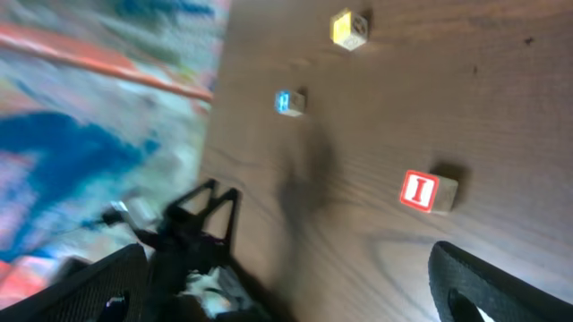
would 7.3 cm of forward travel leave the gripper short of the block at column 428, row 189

Yes

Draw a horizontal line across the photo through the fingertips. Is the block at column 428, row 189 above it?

Yes

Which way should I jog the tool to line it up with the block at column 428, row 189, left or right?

right

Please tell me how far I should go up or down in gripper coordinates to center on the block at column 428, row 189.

4.8 cm down

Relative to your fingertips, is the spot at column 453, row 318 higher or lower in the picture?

Lower

